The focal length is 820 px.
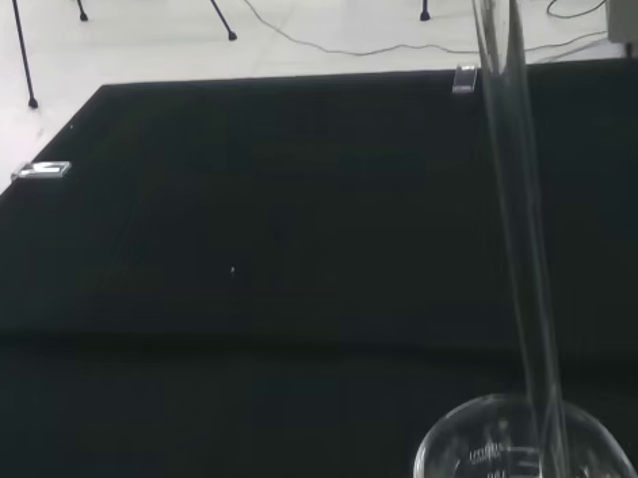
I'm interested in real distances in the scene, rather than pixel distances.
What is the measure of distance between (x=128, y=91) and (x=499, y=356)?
1.569 ft

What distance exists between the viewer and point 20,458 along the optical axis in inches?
17.02

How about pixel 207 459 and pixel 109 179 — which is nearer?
pixel 207 459

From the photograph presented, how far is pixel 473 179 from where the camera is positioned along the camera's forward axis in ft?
1.865

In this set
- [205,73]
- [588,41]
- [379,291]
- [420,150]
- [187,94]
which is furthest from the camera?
[205,73]

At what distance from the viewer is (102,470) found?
1.366ft

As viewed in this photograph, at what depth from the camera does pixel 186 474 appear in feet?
1.328

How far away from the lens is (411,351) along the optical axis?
446 millimetres

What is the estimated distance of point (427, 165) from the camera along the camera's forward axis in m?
0.592

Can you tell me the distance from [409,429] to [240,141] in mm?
333

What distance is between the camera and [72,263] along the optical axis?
22.31 inches

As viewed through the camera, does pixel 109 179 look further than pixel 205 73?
No

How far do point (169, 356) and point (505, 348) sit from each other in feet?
0.621

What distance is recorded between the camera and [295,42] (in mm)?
2554

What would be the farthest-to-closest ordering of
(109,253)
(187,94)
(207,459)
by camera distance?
(187,94)
(109,253)
(207,459)

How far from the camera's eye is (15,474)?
0.424m

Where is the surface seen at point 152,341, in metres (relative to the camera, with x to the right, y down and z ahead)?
(-0.098, 0.061, 0.488)

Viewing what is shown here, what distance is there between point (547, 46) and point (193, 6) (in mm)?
1278

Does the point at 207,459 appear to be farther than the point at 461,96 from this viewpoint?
No

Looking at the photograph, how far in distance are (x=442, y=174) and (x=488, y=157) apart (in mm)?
37

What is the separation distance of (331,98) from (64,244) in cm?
25.1

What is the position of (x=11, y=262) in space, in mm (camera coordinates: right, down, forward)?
(-211, 16, 580)

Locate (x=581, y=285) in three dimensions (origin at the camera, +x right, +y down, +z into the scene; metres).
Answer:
(0.149, 0.026, 0.465)
